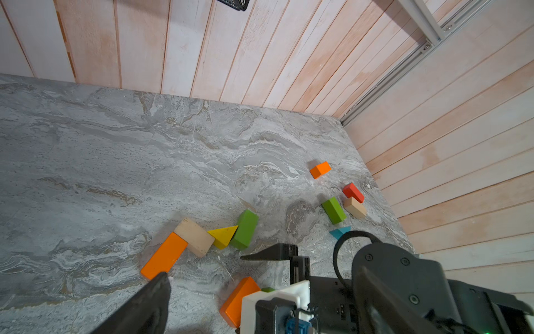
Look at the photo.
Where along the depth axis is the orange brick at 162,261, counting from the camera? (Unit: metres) It's about 0.253 metres away.
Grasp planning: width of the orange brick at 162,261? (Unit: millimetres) 29 millimetres wide.
